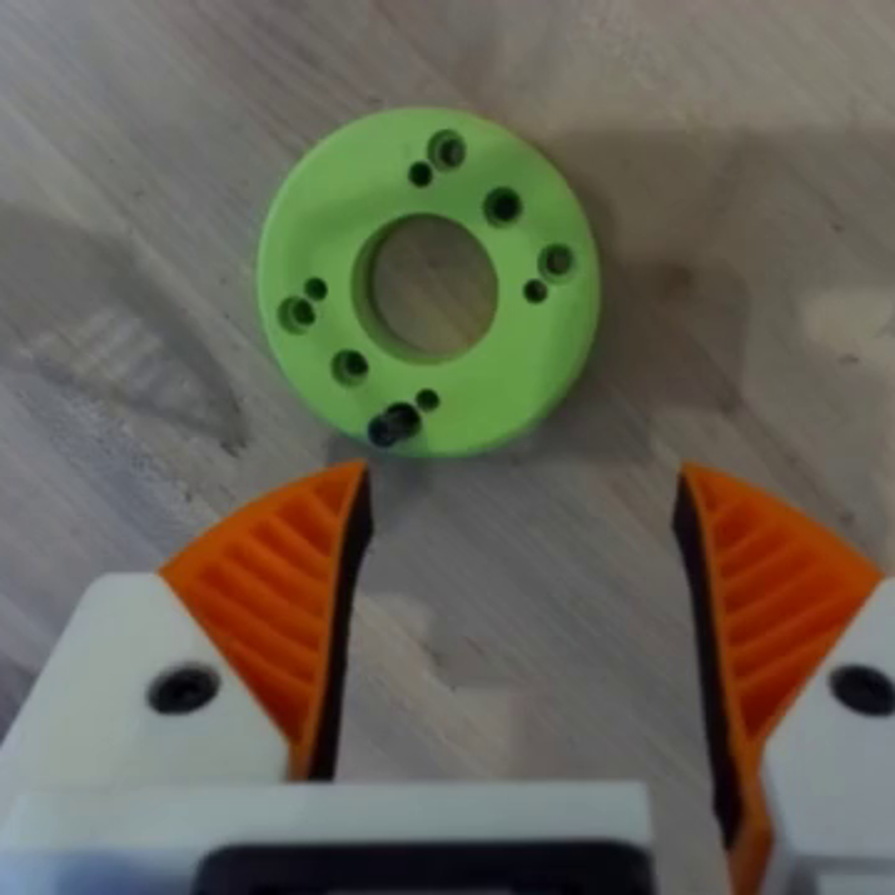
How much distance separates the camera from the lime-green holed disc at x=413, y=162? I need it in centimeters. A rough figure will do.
roughly 22 cm
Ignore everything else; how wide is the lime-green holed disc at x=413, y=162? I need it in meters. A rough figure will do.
roughly 0.09 m
